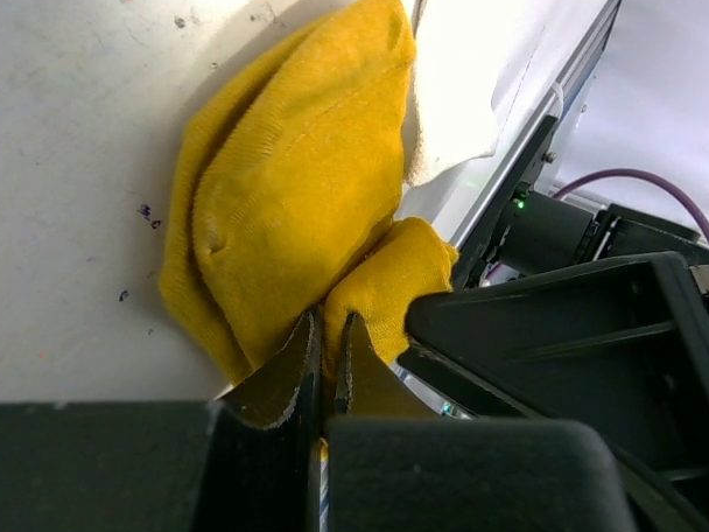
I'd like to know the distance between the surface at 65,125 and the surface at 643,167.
67.5 centimeters.

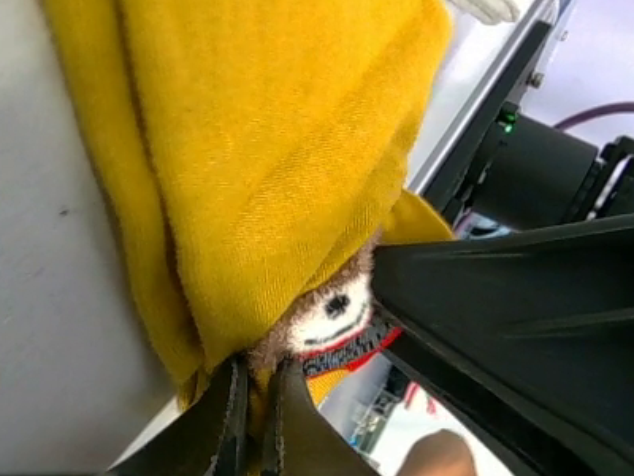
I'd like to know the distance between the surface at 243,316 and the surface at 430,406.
75.0 centimeters.

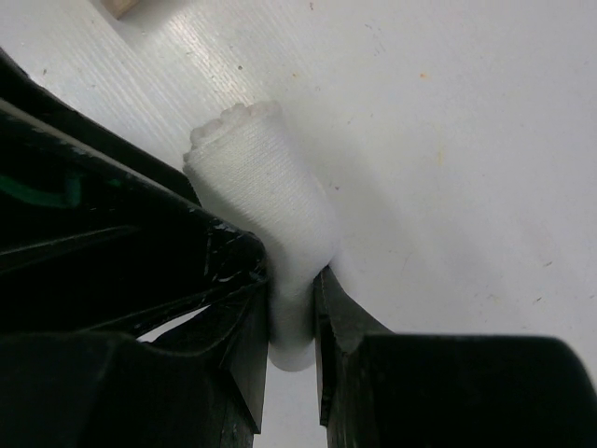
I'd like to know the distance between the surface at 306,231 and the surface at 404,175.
20.3 centimeters.

